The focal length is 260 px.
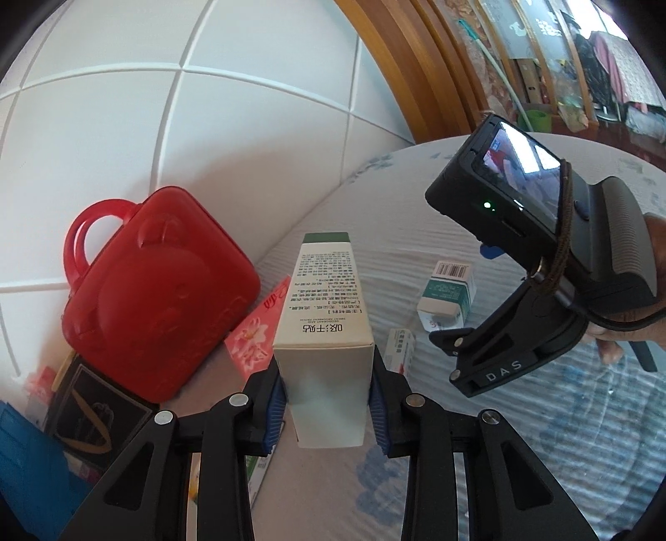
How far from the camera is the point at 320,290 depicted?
0.12 m

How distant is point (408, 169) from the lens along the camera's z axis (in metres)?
0.47

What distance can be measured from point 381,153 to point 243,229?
44.1 centimetres

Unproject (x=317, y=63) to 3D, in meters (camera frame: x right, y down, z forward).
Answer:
(-0.026, -0.543, 0.456)

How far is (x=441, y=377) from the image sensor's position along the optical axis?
18.8 centimetres

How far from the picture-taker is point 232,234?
0.48 m

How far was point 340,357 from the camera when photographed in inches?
3.40

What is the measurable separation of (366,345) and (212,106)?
522mm

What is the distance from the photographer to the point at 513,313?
0.12 meters

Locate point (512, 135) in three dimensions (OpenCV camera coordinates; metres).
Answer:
(0.095, -0.077, 0.090)

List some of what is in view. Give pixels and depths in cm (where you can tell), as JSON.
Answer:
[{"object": "blue crate", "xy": [25, 457]}, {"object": "white tiled wall", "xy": [207, 124], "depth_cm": 38.1}, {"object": "dark box", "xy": [96, 420]}, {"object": "red carry case", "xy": [153, 291], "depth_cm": 26.9}]

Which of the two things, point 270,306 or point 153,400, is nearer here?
point 270,306

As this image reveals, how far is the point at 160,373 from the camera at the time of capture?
302 millimetres

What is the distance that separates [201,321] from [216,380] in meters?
0.09

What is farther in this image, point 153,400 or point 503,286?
point 153,400

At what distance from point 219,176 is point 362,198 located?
281 millimetres

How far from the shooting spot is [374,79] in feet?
1.83

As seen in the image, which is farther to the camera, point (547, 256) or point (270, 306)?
point (270, 306)
